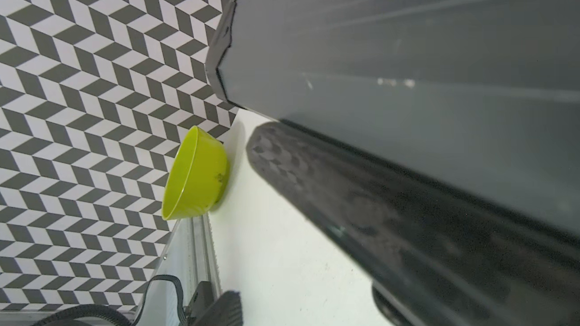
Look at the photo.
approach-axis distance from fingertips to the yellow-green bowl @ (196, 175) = 22.1 centimeters
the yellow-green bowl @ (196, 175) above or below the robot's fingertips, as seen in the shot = Above
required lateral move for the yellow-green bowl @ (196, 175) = Left
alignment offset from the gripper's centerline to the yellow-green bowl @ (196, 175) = 14.8 centimeters to the left; 11.1 centimeters down
